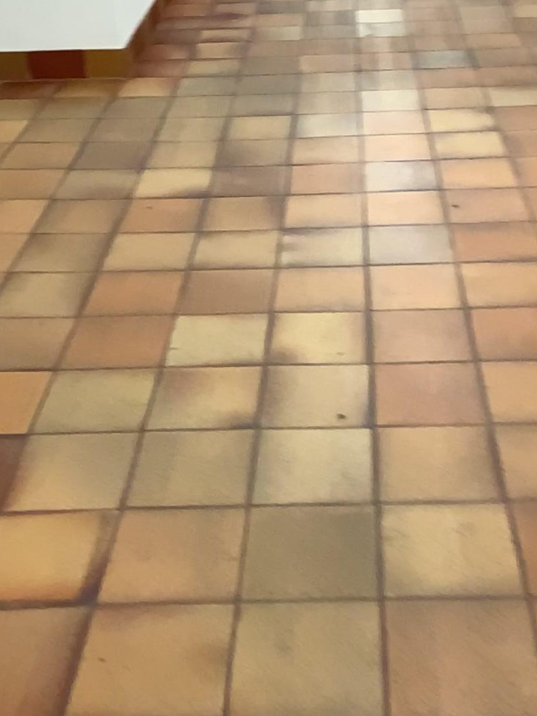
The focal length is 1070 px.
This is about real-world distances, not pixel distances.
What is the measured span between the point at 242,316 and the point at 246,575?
0.93 m

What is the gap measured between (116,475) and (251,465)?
0.89 feet

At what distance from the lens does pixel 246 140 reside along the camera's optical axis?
3.73m

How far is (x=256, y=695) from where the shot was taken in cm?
167

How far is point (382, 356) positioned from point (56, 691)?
1114mm

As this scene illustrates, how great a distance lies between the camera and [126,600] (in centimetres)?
187

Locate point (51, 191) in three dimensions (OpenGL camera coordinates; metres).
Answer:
(-0.70, 0.54, -3.45)

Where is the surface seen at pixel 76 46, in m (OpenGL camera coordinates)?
(-0.79, 1.28, -4.37)

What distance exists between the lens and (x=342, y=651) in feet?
5.70

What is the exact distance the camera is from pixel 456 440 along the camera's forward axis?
2.20 metres

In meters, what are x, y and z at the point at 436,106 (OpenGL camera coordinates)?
(0.63, 0.94, -3.93)

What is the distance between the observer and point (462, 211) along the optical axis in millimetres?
3138

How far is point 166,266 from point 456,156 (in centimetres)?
114

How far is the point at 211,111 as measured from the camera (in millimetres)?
4004

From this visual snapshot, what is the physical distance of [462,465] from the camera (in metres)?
2.13

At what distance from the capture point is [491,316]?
261cm
